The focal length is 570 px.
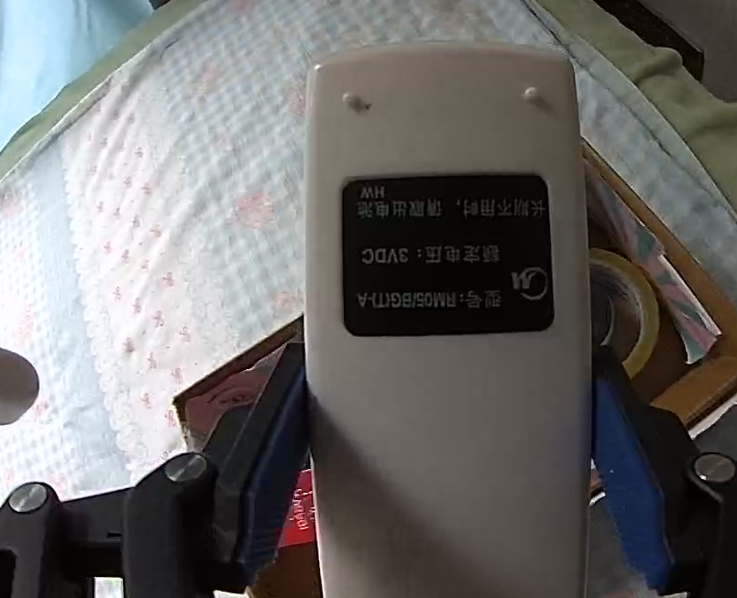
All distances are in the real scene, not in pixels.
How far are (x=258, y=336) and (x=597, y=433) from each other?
1.281 ft

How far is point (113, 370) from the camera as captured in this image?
0.527 meters

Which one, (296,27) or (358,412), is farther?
(296,27)

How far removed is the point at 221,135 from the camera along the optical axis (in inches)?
21.76

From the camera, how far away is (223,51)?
597 mm

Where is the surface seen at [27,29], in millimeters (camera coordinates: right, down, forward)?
(-654, -457, 813)

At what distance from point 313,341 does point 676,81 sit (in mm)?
447

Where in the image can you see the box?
(719, 368)

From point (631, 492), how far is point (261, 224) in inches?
17.68

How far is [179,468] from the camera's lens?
84mm

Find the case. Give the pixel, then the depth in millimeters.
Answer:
(9, 388), 169 millimeters

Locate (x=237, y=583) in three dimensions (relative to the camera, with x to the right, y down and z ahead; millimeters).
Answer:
(-20, 41, 72)

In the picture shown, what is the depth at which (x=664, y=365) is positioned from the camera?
12.94 inches

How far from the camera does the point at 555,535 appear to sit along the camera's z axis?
0.099 metres

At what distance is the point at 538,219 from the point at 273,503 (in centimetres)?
6.8

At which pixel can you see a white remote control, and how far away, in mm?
(443,377), 101 mm

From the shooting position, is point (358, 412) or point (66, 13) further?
point (66, 13)

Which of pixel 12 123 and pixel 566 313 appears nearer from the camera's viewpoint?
pixel 566 313

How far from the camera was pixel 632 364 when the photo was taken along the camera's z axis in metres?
0.304

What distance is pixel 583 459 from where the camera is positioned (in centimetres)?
10.0
